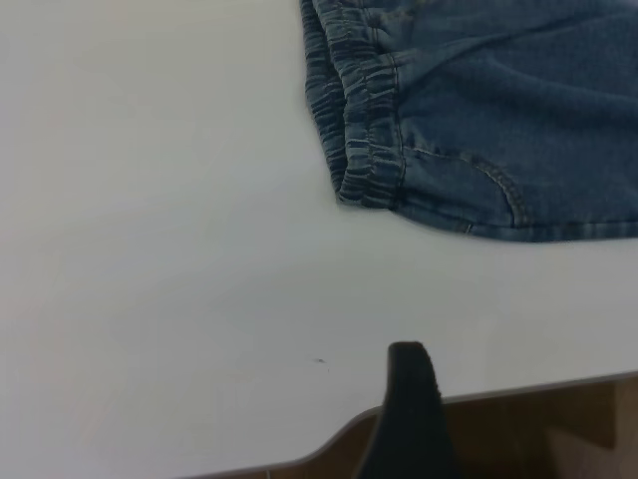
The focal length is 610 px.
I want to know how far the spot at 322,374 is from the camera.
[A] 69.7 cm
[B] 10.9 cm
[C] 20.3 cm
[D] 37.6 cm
[D] 37.6 cm
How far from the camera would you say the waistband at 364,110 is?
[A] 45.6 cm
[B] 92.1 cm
[A] 45.6 cm
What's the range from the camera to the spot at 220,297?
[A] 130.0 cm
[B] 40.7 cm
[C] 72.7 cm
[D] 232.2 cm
[B] 40.7 cm
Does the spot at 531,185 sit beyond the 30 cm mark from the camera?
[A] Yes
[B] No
[A] Yes
